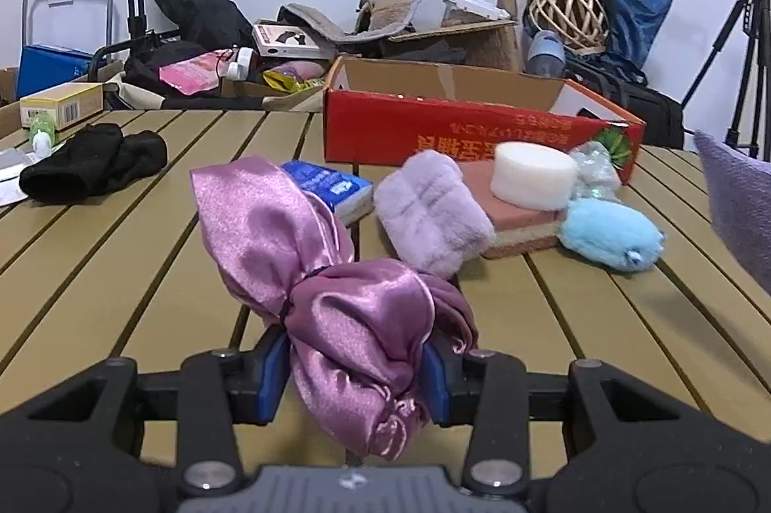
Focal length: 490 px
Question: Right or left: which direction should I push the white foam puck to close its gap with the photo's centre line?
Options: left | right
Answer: left

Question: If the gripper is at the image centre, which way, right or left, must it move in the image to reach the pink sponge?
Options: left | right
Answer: right

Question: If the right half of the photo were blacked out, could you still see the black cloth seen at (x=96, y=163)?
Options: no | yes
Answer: yes

